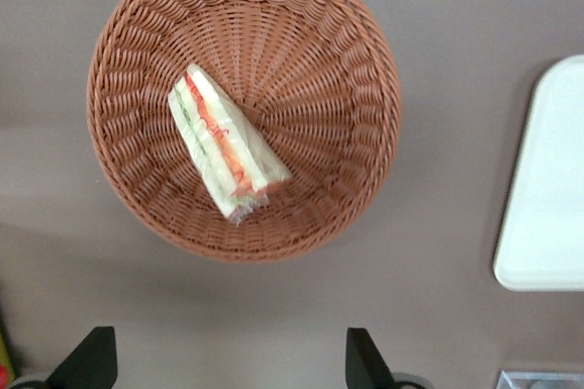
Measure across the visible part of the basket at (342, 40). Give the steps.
True span ≈ 28.8 cm
Edges: (87, 110), (399, 110)
Span in pixels = 399 - 87 = 312 px
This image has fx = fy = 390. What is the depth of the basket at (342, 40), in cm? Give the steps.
Distance from the camera = focal length × true span / span in pixels = 390 × 28.8 / 312 = 36.0 cm
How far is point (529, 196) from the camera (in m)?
0.435
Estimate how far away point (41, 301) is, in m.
0.533
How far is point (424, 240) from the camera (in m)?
0.466
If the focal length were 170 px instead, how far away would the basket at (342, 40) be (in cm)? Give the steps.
Distance from the camera = focal length × true span / span in pixels = 170 × 28.8 / 312 = 15.7 cm
